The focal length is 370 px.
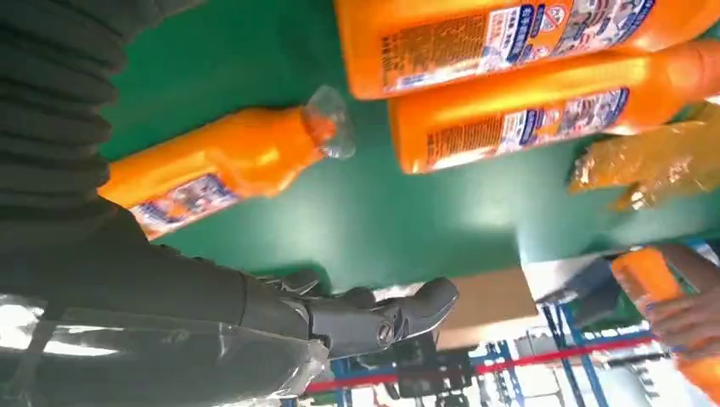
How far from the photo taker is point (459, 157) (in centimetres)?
29.5

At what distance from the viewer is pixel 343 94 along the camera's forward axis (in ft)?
1.067

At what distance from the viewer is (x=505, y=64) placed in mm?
235

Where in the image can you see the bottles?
(510, 76)

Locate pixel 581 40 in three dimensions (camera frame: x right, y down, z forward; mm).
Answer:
(138, -104, 228)

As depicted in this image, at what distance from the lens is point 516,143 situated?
0.978ft

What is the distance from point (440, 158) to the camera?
0.950ft

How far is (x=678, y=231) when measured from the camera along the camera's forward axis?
711 mm

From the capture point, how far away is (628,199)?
1.875 ft

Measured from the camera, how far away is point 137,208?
0.312 meters

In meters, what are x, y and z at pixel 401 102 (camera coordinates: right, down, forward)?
(0.030, -0.076, 0.270)
